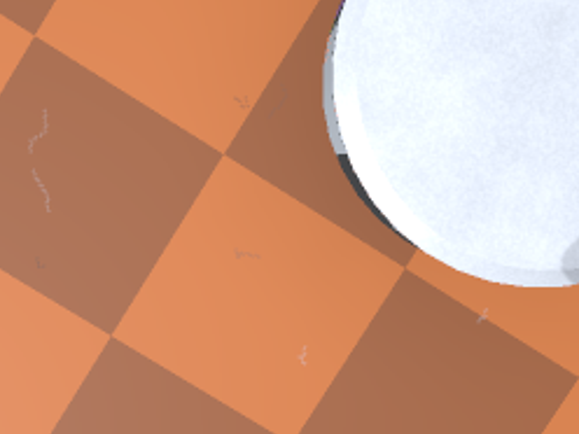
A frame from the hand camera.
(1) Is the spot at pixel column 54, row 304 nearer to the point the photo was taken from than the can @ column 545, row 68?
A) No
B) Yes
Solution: A)
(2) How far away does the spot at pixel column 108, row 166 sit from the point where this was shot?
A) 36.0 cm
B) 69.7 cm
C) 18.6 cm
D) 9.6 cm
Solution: C)
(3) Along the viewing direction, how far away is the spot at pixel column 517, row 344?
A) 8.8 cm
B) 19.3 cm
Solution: B)
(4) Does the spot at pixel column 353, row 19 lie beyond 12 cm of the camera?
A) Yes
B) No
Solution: A)
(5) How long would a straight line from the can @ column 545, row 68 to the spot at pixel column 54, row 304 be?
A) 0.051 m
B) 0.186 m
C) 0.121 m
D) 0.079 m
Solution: C)
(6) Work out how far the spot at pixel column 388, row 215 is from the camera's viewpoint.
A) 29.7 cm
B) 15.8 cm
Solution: B)
